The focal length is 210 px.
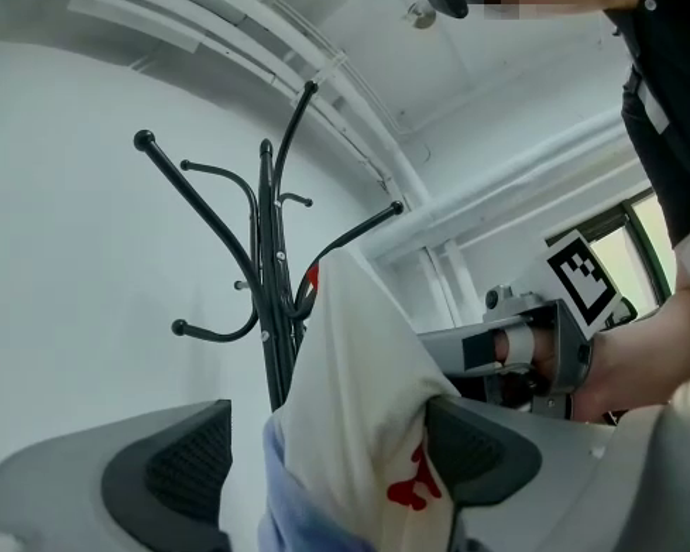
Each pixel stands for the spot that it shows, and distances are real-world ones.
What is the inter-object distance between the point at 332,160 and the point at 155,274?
1747 mm

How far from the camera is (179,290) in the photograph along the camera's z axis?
0.472m

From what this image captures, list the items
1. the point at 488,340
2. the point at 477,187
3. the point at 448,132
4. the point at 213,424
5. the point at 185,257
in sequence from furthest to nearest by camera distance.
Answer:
the point at 448,132, the point at 477,187, the point at 185,257, the point at 488,340, the point at 213,424

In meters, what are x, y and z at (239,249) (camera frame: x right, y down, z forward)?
(-0.118, -0.032, 0.223)

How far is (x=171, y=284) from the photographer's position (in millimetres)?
459

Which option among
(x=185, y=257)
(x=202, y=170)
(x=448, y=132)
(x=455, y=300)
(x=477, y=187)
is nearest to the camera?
(x=202, y=170)

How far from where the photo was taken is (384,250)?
1.450 meters

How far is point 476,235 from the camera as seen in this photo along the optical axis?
1.527 meters

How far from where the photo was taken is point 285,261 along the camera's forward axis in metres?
0.269

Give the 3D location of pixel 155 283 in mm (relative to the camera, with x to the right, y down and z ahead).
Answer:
(-479, 7, 426)

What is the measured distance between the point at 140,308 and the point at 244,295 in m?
0.303

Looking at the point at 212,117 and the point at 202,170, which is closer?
the point at 202,170

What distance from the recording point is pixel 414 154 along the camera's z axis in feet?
5.791

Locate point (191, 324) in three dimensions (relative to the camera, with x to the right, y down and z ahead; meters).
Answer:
(-0.396, 0.118, 0.460)

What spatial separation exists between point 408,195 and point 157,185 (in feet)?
5.339

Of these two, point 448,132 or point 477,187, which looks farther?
point 448,132

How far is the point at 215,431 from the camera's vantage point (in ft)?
0.178

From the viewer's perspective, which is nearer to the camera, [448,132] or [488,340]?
[488,340]

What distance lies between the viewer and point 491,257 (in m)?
1.426

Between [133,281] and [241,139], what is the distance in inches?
36.99

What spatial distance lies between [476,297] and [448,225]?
0.495 m

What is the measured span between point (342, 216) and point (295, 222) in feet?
1.681

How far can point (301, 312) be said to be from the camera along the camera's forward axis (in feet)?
0.781
